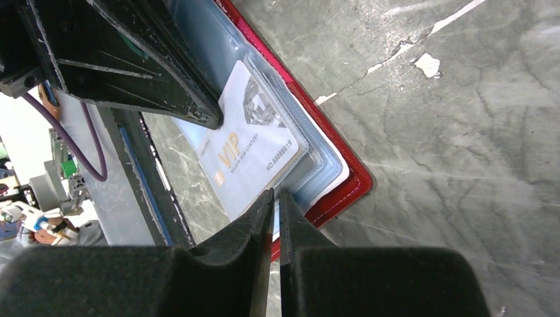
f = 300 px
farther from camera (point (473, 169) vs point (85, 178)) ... point (85, 178)
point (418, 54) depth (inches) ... 3.7
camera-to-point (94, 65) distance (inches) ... 5.7
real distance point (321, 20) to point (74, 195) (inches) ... 32.5
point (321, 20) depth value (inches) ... 4.5
